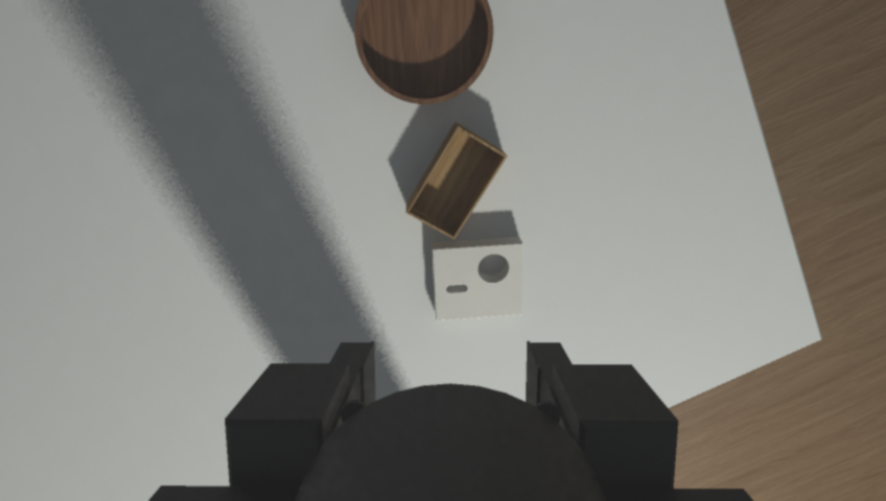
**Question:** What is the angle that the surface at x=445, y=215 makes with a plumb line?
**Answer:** ~90 deg

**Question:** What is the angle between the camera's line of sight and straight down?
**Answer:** ~22 deg

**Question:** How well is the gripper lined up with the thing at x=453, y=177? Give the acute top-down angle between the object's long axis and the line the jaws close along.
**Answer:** ~59 deg

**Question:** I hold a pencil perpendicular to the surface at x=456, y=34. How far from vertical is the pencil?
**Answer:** ~0 deg

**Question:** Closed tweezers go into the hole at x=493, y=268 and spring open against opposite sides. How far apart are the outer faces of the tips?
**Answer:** ~1 inch

